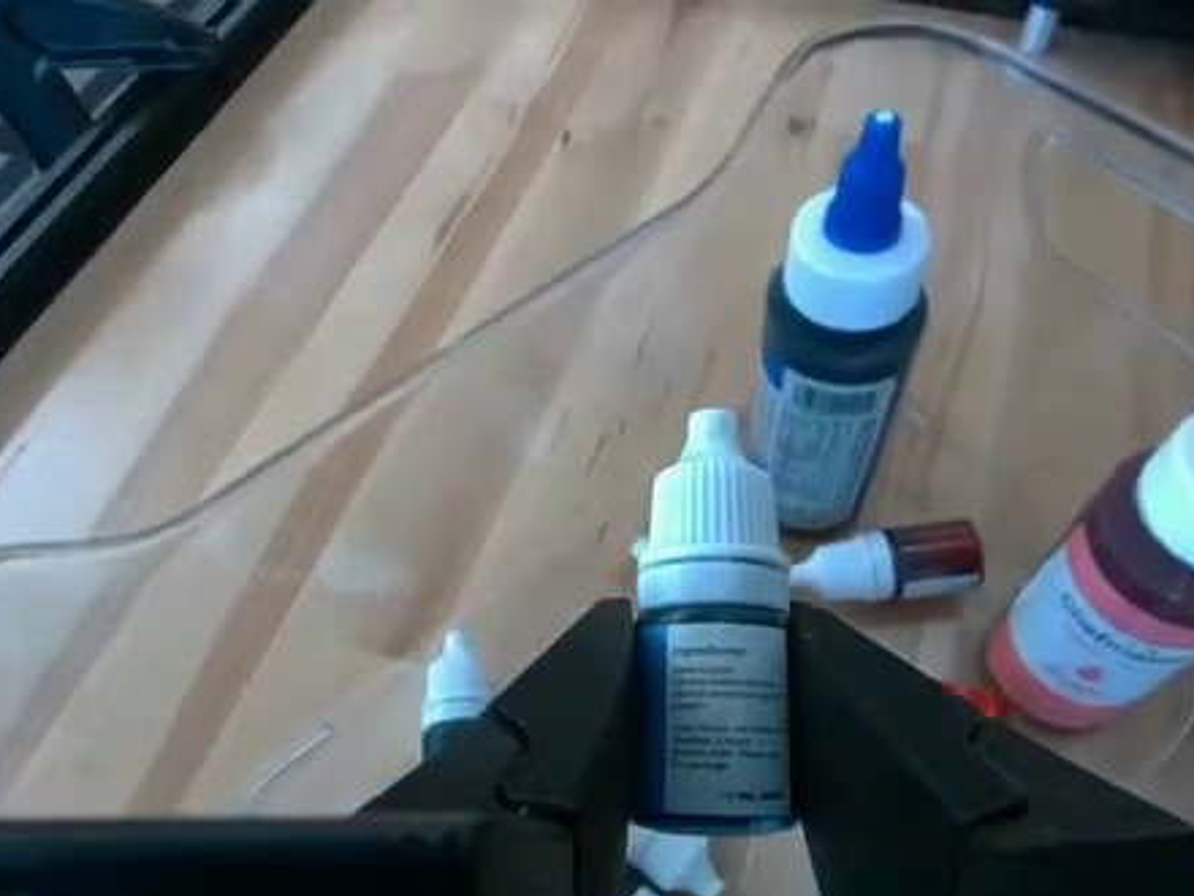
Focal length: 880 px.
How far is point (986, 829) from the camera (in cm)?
5.9
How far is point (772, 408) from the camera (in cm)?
20.3
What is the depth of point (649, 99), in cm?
34.7
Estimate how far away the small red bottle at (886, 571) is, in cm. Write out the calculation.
Physical size ~ 1.9 cm
Endpoints: (882, 527), (890, 600)
Size in the image = sqrt((890 - 882)**2 + (600 - 527)**2) = 73 px
Depth = focal length * physical size / size in the image = 880 * 1.9 / 73 = 22.9 cm
